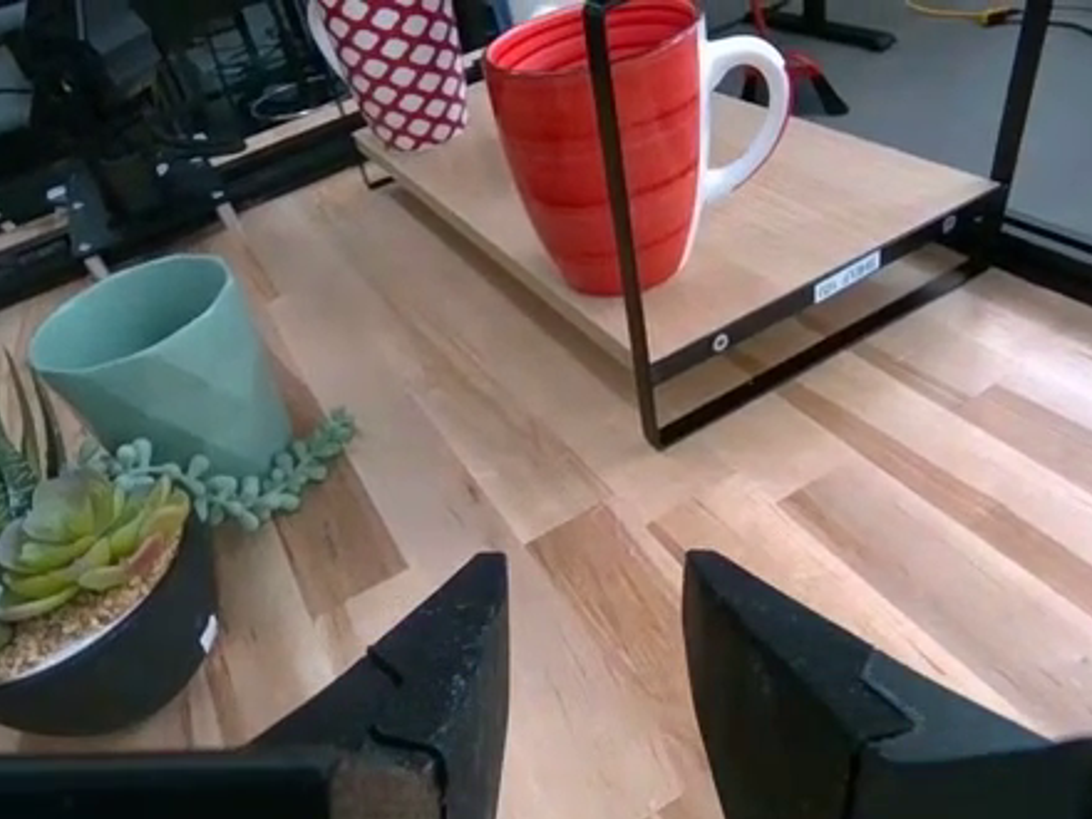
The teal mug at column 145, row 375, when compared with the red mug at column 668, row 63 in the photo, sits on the left.
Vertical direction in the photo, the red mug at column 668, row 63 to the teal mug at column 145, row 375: down.
